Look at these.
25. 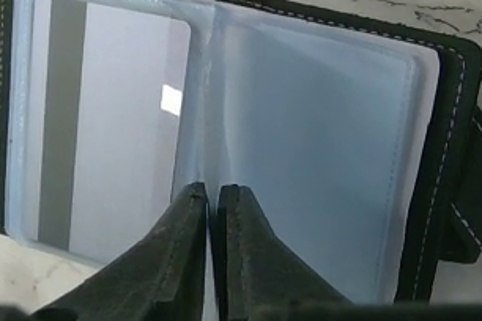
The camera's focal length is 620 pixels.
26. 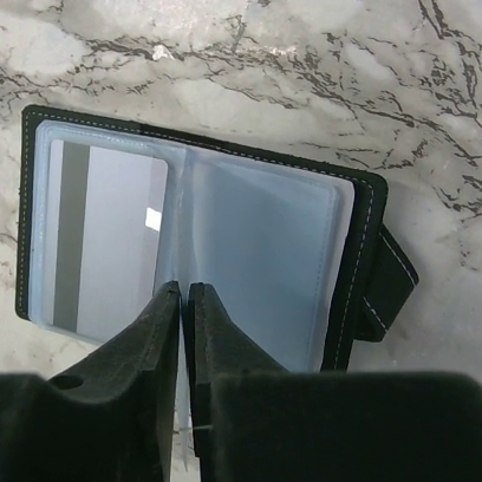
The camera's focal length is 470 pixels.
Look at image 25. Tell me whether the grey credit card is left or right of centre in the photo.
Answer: left
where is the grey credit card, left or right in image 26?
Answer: left
